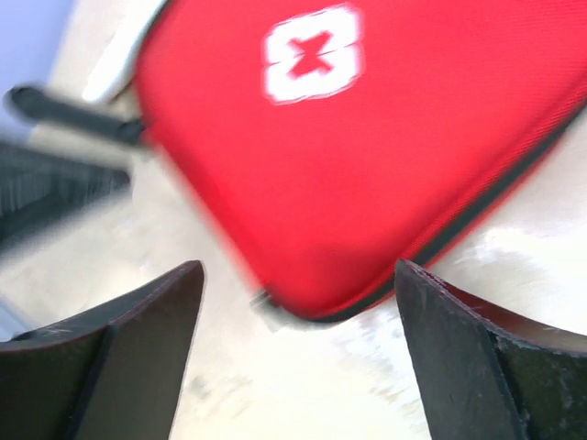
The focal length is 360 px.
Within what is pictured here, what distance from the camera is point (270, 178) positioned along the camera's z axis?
0.210 m

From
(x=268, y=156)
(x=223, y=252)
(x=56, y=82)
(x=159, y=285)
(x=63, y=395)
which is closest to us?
(x=63, y=395)

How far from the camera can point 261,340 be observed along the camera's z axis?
30.8cm

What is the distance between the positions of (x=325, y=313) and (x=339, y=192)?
0.212 ft

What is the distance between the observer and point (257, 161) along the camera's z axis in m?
0.215

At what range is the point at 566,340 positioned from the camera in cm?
6.5

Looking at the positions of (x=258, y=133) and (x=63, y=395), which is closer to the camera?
(x=63, y=395)

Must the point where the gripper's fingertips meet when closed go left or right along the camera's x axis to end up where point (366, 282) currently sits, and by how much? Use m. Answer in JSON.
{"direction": "right", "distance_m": 0.035}

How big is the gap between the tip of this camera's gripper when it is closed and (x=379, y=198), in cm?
5.9

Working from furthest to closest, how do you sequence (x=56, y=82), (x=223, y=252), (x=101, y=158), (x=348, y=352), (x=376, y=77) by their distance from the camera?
(x=56, y=82) > (x=101, y=158) > (x=223, y=252) > (x=348, y=352) > (x=376, y=77)

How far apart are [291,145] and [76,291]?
0.354 metres

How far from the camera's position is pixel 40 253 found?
0.455 m

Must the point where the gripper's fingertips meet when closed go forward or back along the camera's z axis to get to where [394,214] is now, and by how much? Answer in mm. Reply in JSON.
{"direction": "forward", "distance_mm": 26}

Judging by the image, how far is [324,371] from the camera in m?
0.282

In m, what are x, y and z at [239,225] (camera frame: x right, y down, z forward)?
(-0.036, 0.000, 0.215)

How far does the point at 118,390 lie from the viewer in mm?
82

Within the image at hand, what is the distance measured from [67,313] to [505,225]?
46.1 centimetres

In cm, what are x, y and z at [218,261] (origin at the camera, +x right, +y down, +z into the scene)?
(-7.6, 3.4, 33.6)

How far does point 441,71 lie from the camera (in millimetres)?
170

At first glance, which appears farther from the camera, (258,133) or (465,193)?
(258,133)

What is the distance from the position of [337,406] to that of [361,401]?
0.021 meters

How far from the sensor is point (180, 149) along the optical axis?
0.244 meters

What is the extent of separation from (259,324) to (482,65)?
24.7 cm

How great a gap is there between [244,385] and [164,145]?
0.209 meters

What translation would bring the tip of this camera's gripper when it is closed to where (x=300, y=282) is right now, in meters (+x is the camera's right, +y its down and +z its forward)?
(0.001, 0.013, 0.046)

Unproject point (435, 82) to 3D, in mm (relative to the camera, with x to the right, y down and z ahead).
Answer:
(64, -68, 171)

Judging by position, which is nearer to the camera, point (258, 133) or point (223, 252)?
point (258, 133)
